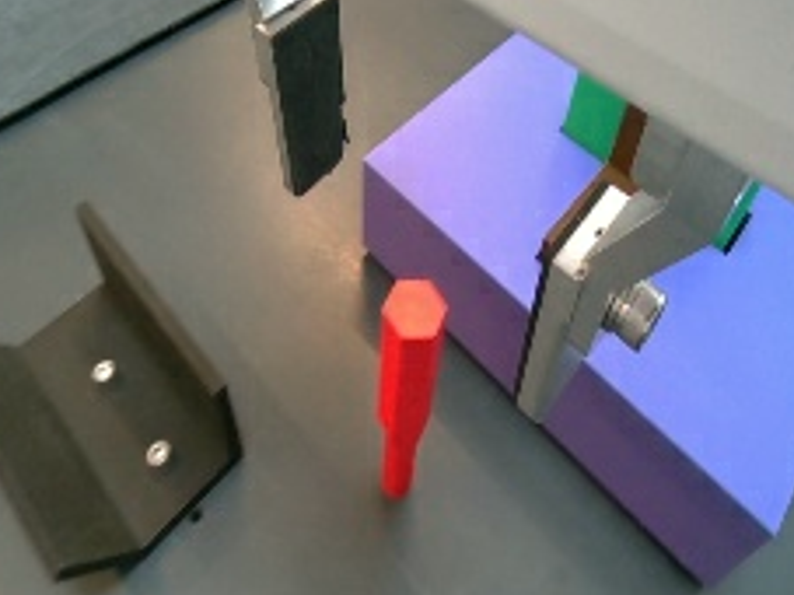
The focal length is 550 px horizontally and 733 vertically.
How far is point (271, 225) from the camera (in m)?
0.343
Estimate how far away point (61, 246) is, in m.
0.328
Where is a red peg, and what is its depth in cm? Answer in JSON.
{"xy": [414, 313], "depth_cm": 19.0}
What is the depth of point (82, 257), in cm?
32.5
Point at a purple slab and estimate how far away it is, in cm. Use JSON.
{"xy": [708, 435], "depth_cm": 22.8}
